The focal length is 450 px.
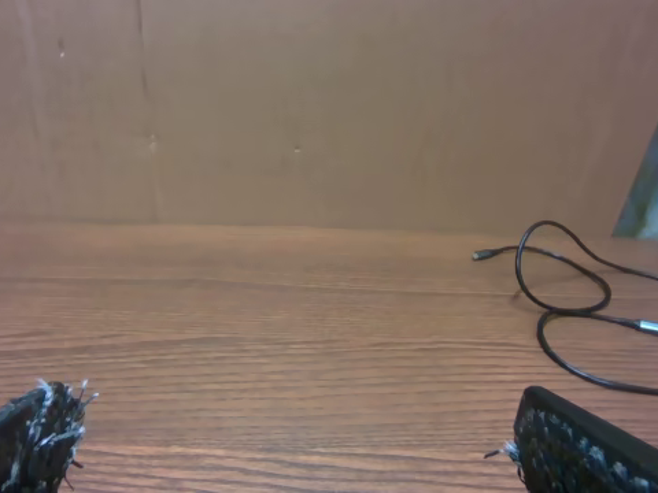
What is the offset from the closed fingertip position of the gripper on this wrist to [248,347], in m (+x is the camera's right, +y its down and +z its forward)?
(-0.066, 0.055, 0.298)

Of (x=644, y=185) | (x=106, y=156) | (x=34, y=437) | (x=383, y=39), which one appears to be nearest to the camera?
(x=34, y=437)

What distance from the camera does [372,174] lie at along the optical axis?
619 millimetres

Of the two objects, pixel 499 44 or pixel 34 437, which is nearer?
pixel 34 437

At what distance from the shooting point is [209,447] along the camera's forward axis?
0.974 feet

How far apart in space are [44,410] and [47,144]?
2.001 ft

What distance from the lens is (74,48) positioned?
1.711 feet

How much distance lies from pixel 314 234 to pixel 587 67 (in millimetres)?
408

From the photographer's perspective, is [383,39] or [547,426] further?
[383,39]

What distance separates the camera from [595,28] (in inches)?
21.95

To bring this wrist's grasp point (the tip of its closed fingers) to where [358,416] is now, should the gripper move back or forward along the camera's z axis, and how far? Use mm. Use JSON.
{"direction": "forward", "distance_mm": 237}

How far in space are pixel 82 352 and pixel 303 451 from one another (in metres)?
0.211

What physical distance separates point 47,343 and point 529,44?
62.6 centimetres

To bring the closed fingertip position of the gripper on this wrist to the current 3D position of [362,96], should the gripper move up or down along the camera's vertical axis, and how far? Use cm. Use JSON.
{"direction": "up", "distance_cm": 22.7}

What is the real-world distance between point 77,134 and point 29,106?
6.6cm

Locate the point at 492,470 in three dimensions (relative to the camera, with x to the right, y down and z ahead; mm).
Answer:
(108, 148, 300)

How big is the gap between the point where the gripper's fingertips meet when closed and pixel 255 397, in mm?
264

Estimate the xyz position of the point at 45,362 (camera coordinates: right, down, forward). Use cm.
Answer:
(-23.6, 9.7, 35.4)

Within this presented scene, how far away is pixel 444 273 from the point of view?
54.6 cm

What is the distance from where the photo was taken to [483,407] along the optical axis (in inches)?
13.85

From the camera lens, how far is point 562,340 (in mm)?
439

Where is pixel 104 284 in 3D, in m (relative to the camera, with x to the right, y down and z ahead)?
(-0.244, 0.041, 0.469)

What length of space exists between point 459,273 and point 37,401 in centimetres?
51.6

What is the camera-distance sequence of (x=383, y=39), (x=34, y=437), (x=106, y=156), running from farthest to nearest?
(x=106, y=156) → (x=383, y=39) → (x=34, y=437)

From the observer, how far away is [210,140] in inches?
22.95

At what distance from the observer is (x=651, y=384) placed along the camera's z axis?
0.391 metres

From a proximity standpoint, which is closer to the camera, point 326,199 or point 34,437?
point 34,437
